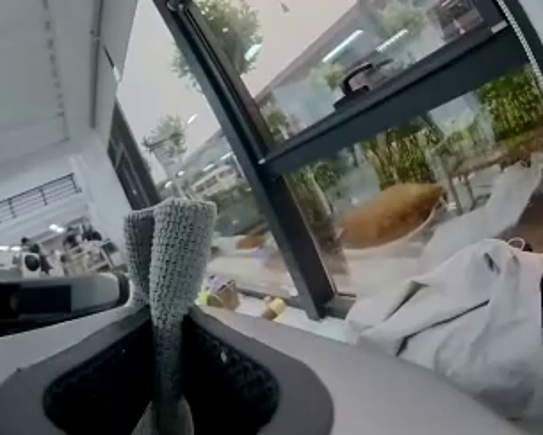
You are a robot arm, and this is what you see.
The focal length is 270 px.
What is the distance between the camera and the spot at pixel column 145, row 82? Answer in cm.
I'd estimate 144.0 centimeters.

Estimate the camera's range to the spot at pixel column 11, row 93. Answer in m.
I'd say 1.622 meters.

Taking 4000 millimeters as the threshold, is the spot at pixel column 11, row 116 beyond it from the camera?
no

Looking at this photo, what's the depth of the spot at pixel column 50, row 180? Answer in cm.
About 282.5 centimeters.

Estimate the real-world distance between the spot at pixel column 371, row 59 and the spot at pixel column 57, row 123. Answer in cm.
Roughly 375.8 centimeters in a straight line.

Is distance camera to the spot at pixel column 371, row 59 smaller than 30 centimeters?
no

